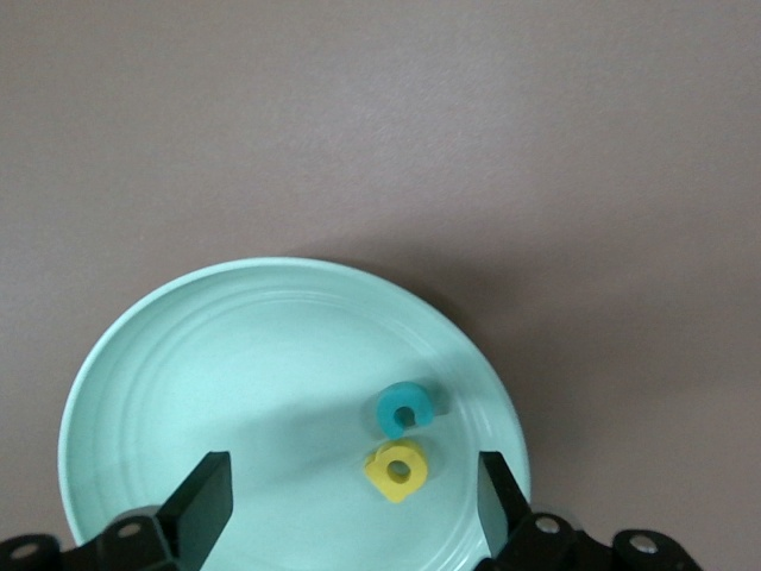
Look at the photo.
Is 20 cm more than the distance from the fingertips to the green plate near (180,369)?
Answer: yes
